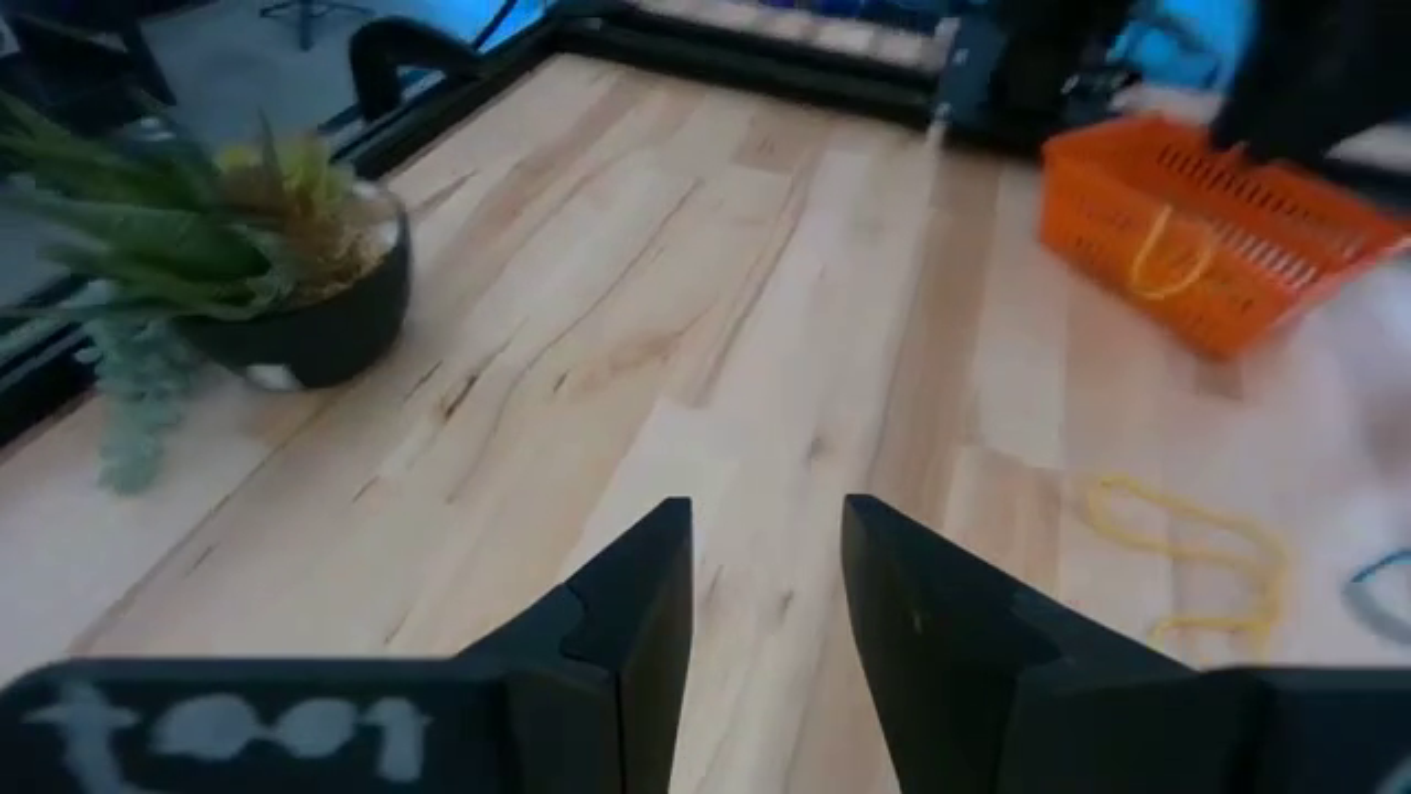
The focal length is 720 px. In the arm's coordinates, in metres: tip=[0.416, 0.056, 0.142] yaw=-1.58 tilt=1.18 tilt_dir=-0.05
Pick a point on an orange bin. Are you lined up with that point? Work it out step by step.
Orange bin: pixel (1226, 265)
Spot straight below the gripper: below the picture
Gap right in the picture ≈ 0.253 m
Gap up in the picture ≈ 0.235 m
Picture right, in the arm's axes = (cos(yaw), sin(yaw)) = (cos(-1.58), sin(-1.58)) = (-0.009, -1.000)
Picture up, in the arm's axes = (-sin(yaw), cos(yaw)) = (1.000, -0.009)
Move = gap right · picture right + gap up · picture up = 0.253 · (-0.009, -1.000) + 0.235 · (1.000, -0.009) = (0.233, -0.255) m
New position = tip + move = (0.416, 0.056) + (0.233, -0.255) = (0.649, -0.199) m
Distance to move = √(0.233² + (-0.255)²) = 0.345 m
Lined up (within 0.02 m)? 0.345 ≥ 0.02, so no
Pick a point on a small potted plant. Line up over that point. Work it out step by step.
Small potted plant: pixel (237, 250)
Spot straight below the gripper: below the picture
Gap right in the picture ≈ -0.169 m
Gap up in the picture ≈ 0.148 m
Picture right, in the arm's axes = (cos(yaw), sin(yaw)) = (cos(-1.58), sin(-1.58)) = (-0.009, -1.000)
Picture up, in the arm's axes = (-sin(yaw), cos(yaw)) = (1.000, -0.009)
Move = gap right · picture right + gap up · picture up = -0.169 · (-0.009, -1.000) + 0.148 · (1.000, -0.009) = (0.150, 0.168) m
New position = tip + move = (0.416, 0.056) + (0.150, 0.168) = (0.566, 0.224) m
Distance to move = √(0.150² + 0.168²) = 0.225 m
Lined up already (within 0.02 m)? 0.225 ≥ 0.02, so no
